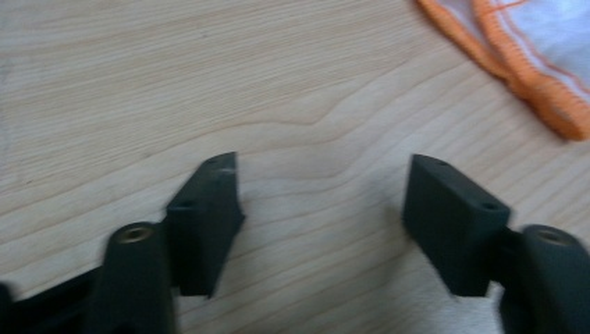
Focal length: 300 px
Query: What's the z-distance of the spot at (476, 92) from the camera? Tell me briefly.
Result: Roughly 13.3 centimeters from the viewpoint.
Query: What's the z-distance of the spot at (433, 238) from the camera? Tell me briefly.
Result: Roughly 7.7 centimeters from the viewpoint.
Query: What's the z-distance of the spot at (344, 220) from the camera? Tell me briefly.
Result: Roughly 10.6 centimeters from the viewpoint.
